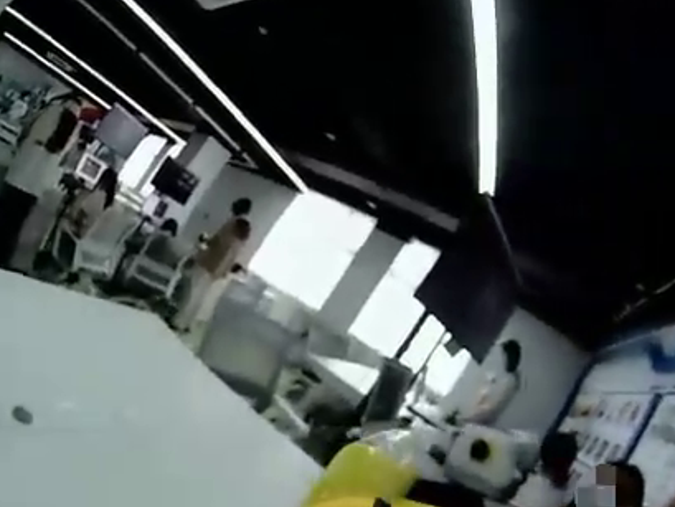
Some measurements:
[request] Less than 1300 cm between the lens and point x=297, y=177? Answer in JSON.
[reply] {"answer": true}
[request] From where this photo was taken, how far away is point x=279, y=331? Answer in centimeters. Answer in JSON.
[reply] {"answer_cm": 165.6}
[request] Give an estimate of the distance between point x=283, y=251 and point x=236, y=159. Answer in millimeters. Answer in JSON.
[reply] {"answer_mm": 2204}
